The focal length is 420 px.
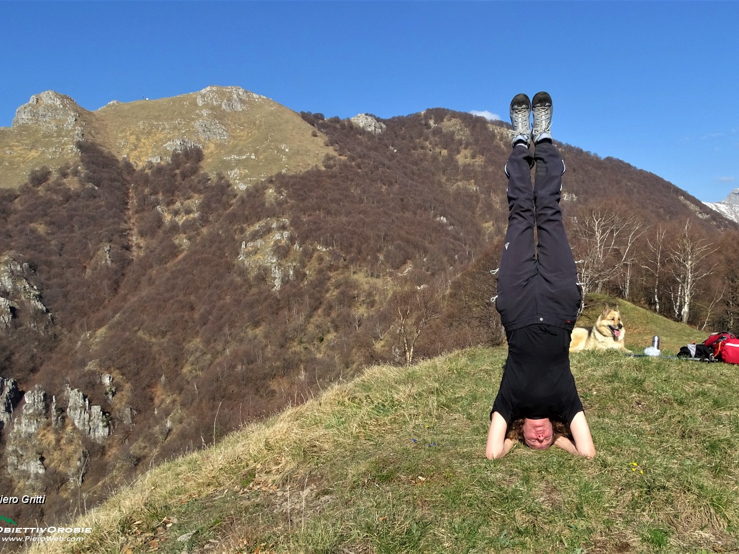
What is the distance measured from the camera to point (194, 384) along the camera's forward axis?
5428cm

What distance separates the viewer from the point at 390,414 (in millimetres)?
6324

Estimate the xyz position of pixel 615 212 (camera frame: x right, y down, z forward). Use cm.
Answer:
(2079, -543, 3573)

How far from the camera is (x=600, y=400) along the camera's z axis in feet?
20.4

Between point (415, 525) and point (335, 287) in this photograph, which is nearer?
point (415, 525)

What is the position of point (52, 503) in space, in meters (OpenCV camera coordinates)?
(-34.98, 24.96, 45.15)

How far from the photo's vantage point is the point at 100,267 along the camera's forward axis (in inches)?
2908

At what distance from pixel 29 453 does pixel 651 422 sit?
6921 centimetres

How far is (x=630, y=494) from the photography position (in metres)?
3.54

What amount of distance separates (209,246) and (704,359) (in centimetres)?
7534

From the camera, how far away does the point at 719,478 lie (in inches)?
151

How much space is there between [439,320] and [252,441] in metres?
34.4

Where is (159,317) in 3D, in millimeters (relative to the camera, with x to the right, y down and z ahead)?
(-32199, 6286, 63025)

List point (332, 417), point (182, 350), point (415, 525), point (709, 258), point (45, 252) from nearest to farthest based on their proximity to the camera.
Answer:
point (415, 525)
point (332, 417)
point (709, 258)
point (182, 350)
point (45, 252)

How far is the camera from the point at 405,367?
34.7 feet

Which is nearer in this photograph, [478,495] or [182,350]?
[478,495]

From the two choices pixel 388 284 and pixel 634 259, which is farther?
pixel 388 284

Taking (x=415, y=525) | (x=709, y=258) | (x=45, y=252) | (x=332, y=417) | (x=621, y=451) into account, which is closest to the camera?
(x=415, y=525)

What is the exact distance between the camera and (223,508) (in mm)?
4436

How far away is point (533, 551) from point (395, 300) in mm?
50421

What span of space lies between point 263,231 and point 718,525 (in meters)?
74.7

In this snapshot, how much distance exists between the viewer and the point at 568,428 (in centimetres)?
412

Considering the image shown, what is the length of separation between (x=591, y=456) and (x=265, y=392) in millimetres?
50415
